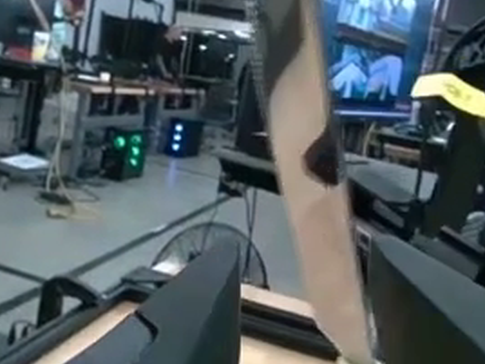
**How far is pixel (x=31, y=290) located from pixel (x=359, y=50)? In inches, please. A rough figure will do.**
Roughly 85 in in a straight line.

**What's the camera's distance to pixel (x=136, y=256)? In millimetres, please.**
Close to 3607 mm.

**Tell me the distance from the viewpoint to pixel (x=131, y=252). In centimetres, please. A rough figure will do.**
I'd say 362 cm.

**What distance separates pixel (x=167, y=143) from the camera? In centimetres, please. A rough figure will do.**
About 620 cm from the camera.

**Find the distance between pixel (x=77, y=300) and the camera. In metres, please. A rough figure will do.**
Around 0.76 m.

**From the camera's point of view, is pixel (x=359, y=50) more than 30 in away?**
Yes.

